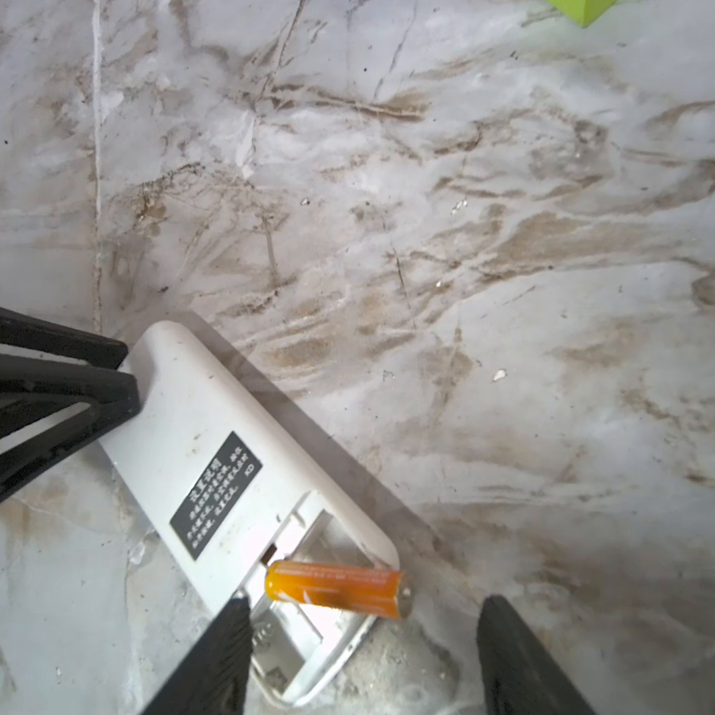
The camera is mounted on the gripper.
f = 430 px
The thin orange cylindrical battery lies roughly 1.6cm from the fingertips.
